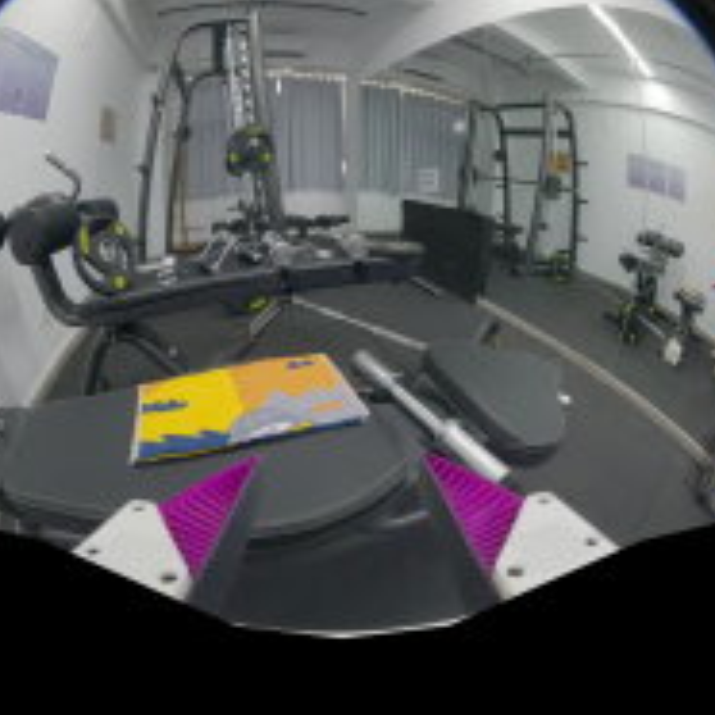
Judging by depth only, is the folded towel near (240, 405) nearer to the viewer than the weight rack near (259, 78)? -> Yes
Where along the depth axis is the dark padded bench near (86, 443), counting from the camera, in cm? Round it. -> That's 38 cm.
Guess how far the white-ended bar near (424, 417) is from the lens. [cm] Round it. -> Maybe 58 cm.
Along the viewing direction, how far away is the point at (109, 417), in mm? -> Estimated at 442 mm.
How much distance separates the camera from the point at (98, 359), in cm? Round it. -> I'd say 92 cm.
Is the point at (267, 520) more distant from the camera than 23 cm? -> Yes
